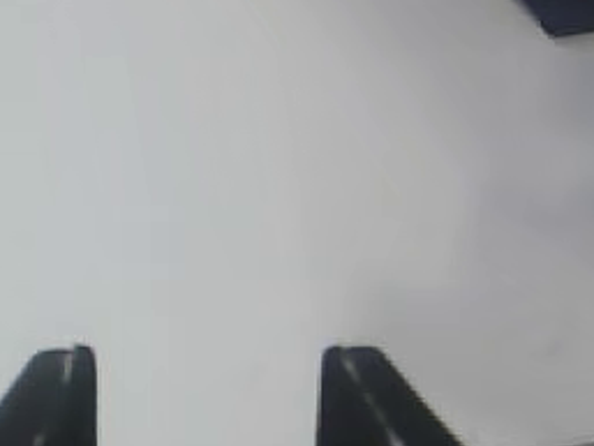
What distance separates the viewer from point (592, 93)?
16.86 inches

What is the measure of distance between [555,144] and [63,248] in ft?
0.584

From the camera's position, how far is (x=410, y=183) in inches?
15.96

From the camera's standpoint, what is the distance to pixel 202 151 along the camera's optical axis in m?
0.411

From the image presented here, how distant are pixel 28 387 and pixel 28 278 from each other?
0.284 metres

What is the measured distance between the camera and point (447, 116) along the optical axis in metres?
0.422

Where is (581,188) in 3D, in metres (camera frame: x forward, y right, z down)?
(0.405, 0.097, -0.013)

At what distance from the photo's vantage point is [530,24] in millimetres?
445

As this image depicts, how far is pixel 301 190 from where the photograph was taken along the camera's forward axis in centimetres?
40.3

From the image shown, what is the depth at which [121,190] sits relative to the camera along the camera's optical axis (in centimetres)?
40.1

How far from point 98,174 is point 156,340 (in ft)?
0.231

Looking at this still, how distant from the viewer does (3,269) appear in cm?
38.3

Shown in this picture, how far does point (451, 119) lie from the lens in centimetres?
42.1

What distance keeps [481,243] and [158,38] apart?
5.85 inches

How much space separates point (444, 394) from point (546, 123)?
11.4cm

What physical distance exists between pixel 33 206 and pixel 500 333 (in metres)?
0.164

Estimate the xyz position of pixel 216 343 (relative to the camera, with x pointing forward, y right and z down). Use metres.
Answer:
(0.370, -0.026, 0.039)

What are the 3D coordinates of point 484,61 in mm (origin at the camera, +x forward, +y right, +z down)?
(436, 70, -61)
